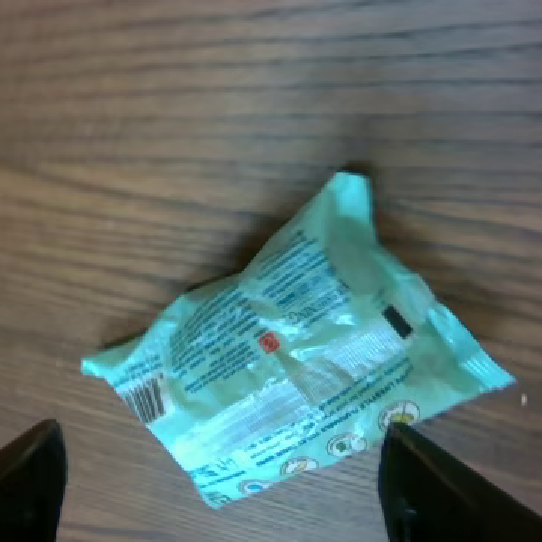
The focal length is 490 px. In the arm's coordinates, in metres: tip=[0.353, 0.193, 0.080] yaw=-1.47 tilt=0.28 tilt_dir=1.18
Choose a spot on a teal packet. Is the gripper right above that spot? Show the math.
Teal packet: at (312, 351)
Where the gripper would land: (266, 332)
Error right in the image ≈ 0.014 m
Error up in the image ≈ -0.004 m
Image right, in the arm's axes = (cos(yaw), sin(yaw)) = (cos(-1.47), sin(-1.47)) = (0.101, -0.995)
Image up, in the arm's axes = (-sin(yaw), cos(yaw)) = (0.995, 0.101)
Move = error right · image right + error up · image up = 0.014 · (0.101, -0.995) + (-0.004) · (0.995, 0.101) = (-0.003, -0.014) m
New position = tip + move = (0.353, 0.193) + (-0.003, -0.014) = (0.350, 0.179) m
Length of the move = √((-0.003)² + (-0.014)²) = 0.014 m
Lined up (within 0.02 m)? 0.014 < 0.02, so yes
